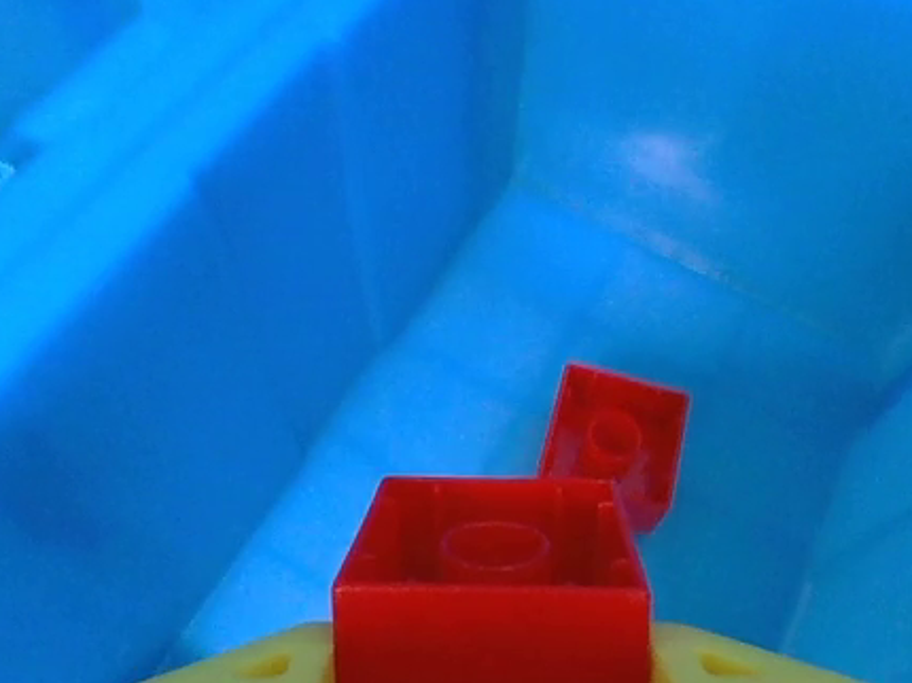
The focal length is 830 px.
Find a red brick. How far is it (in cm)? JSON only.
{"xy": [488, 677], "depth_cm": 8.0}
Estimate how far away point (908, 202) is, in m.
0.195
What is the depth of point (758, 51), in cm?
18.6
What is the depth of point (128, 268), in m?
0.121
